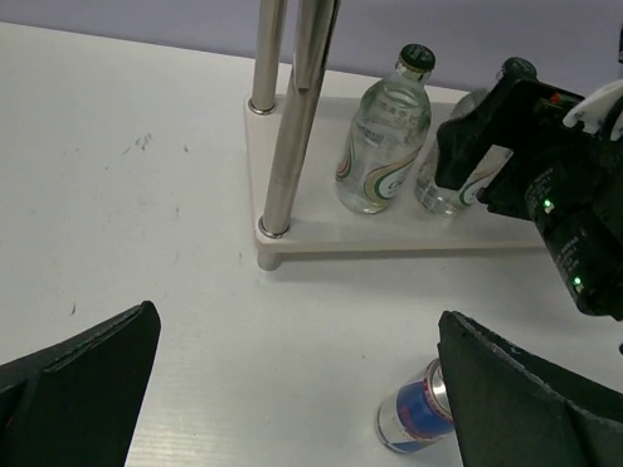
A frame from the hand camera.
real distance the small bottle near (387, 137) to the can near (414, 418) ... 9 inches
